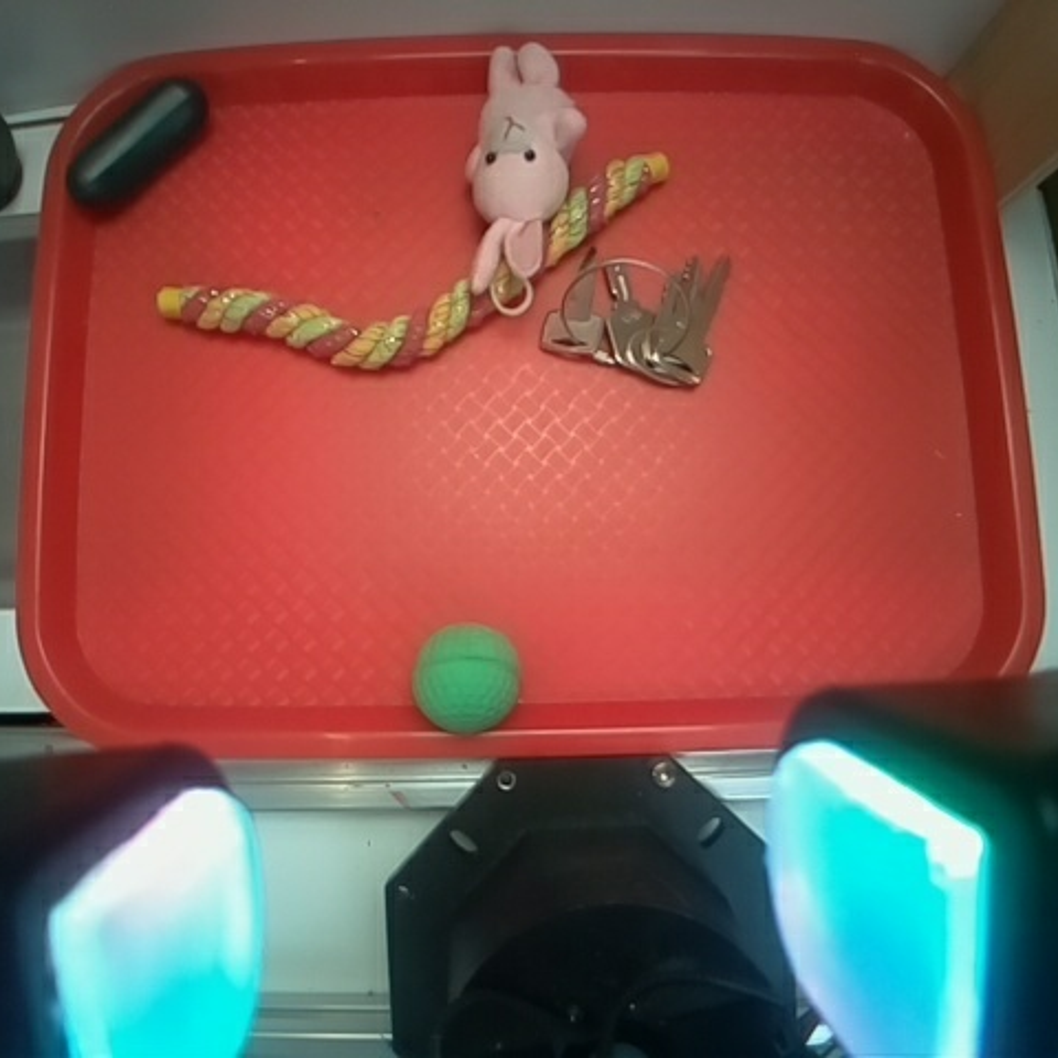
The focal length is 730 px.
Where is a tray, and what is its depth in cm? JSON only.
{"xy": [816, 549], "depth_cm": 29.2}
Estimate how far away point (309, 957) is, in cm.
27.7
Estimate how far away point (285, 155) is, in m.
0.309
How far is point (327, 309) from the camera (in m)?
0.301
